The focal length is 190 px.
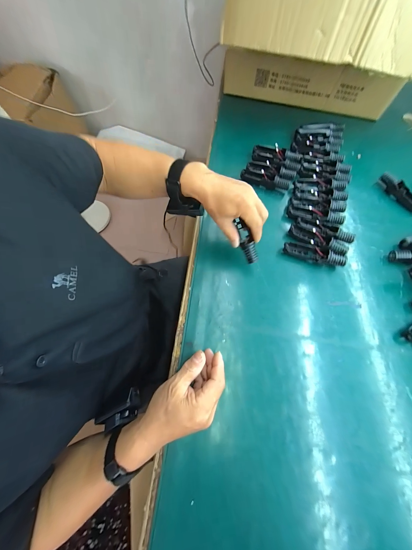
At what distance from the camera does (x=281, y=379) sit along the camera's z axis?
324 millimetres

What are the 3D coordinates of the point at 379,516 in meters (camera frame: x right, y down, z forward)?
(0.240, 0.334, 0.268)

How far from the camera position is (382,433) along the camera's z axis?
0.992 ft

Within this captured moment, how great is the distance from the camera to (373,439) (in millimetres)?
300

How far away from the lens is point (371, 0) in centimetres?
39.7

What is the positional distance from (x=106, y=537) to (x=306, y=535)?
798mm

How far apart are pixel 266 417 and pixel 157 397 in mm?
175

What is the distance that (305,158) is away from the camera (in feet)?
1.685

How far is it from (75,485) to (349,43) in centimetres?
94.4

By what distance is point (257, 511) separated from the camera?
0.899ft

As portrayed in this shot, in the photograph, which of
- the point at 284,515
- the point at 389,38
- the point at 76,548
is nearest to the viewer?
the point at 284,515

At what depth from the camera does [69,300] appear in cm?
21.2

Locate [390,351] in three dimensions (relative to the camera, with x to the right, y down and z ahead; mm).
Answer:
(333, 138, 349)

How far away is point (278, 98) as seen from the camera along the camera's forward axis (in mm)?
618

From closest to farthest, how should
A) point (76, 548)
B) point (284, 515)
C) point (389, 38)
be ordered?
point (284, 515) < point (389, 38) < point (76, 548)

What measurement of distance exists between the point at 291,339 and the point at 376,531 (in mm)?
259

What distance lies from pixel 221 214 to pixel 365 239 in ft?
1.173

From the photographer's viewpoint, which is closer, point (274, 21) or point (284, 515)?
point (284, 515)

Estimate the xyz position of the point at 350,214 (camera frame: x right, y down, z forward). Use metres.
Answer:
(0.341, -0.142, 0.457)

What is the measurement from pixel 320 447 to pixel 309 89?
86.1 cm

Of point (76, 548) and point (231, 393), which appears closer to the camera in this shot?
point (231, 393)

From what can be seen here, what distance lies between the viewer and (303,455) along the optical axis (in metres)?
0.287

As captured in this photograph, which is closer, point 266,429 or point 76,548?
point 266,429
